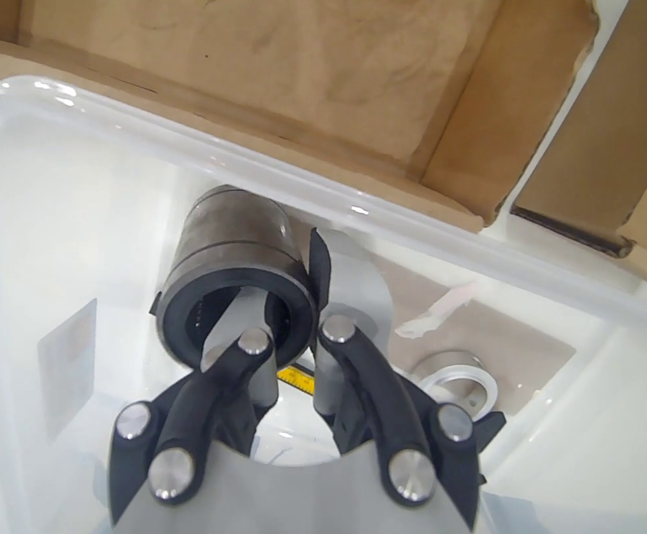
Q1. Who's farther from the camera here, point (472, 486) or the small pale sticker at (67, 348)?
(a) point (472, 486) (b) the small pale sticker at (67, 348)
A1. (b)

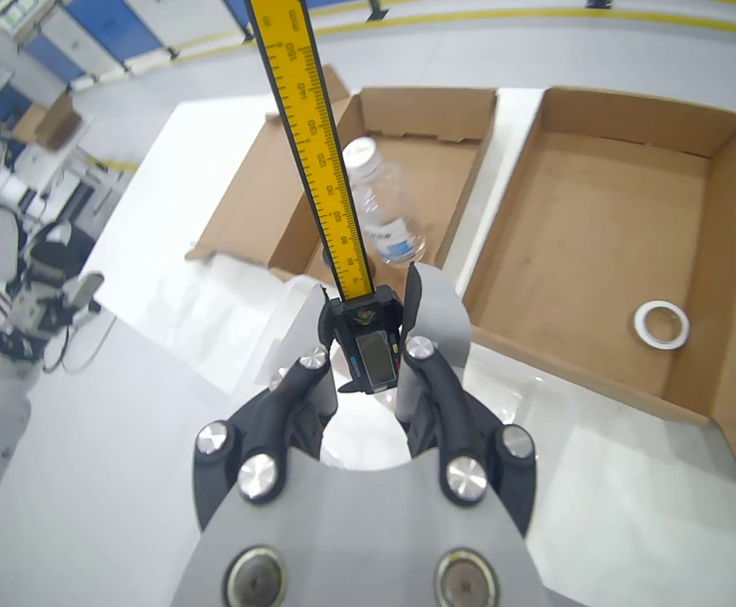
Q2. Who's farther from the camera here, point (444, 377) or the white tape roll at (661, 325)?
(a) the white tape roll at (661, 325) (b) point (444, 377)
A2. (a)

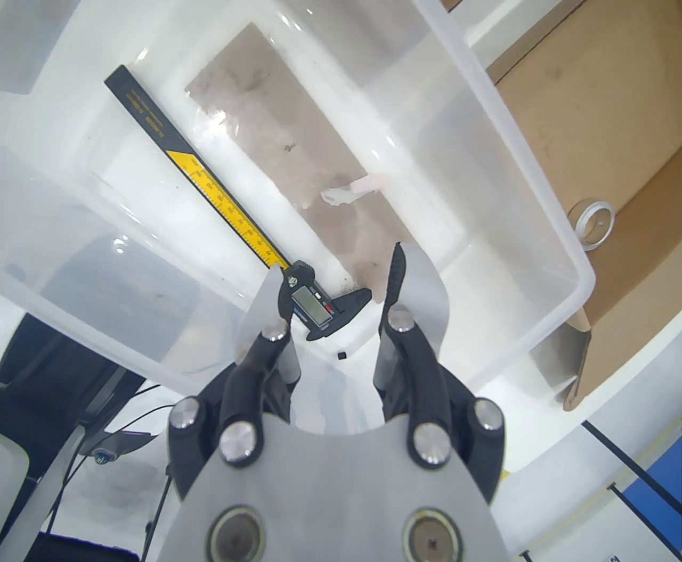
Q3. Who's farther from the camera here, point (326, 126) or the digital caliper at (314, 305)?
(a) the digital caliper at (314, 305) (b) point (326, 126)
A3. (a)

